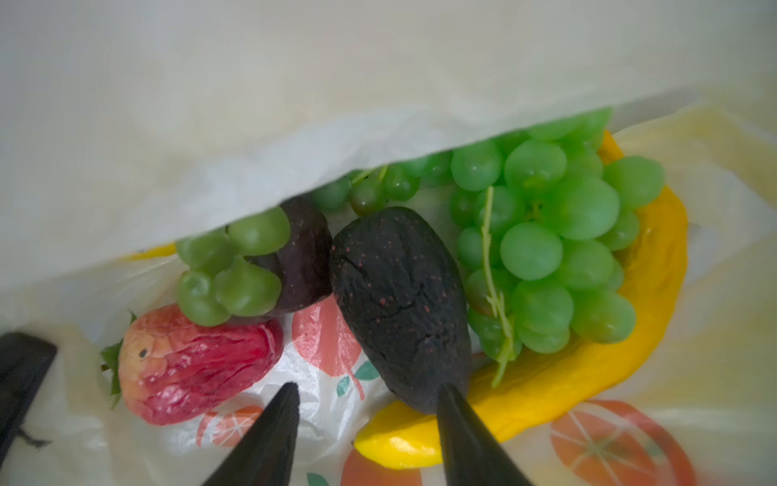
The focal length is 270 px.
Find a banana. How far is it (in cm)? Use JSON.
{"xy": [589, 379], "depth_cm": 11.3}
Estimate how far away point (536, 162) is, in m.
0.088
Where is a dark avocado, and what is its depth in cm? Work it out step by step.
Location: (400, 307)
Edges: (355, 219), (463, 394)
Size in the image = sqrt((463 - 355)**2 + (394 - 219)**2) = 206 px
Actual size ~ 7.9 cm
Distance = focal length * actual size / size in the image = 270 * 7.9 / 206 = 10.4 cm
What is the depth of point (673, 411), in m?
0.109
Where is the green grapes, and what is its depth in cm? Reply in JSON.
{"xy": [552, 239], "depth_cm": 8.9}
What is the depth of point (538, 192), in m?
0.091
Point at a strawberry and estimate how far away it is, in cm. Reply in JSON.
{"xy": [189, 369], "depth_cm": 11.8}
